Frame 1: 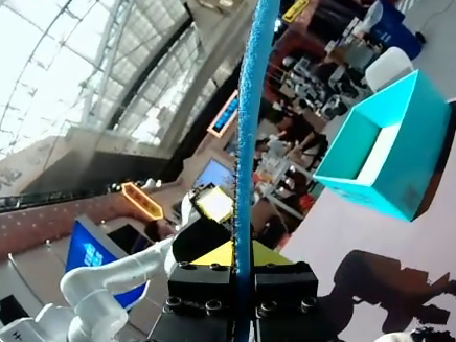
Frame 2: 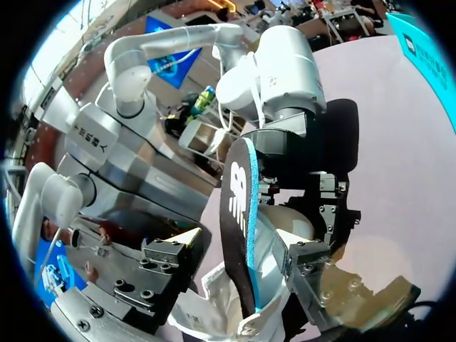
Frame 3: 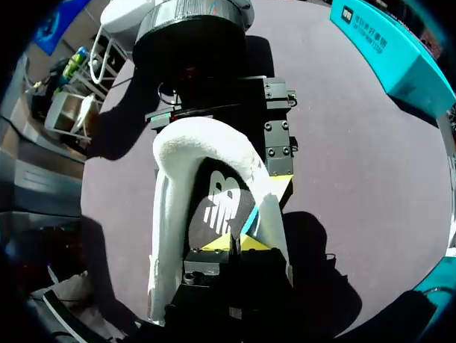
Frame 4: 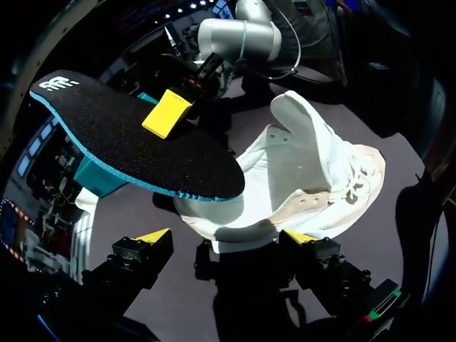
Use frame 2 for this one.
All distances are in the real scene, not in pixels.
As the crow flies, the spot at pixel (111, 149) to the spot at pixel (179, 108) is 1.96 metres.
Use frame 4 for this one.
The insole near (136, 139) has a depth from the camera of 0.08 metres.
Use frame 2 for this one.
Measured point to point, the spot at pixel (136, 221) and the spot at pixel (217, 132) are 1.73 metres apart.
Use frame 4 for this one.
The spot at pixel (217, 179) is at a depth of 0.11 metres.
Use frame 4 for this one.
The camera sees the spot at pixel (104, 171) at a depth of 0.33 metres.
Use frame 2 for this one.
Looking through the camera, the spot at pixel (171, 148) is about 0.72 metres away.
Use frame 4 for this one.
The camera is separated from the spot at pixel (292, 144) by 0.14 metres.
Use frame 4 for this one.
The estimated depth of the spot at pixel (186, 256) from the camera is 0.21 metres.
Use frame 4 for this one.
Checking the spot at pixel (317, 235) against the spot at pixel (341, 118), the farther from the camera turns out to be the spot at pixel (341, 118).
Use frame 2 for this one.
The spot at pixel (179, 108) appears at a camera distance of 2.04 metres.
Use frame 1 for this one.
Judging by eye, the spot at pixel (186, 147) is 7.62 metres from the camera.
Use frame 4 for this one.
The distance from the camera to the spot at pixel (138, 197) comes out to 0.33 metres.
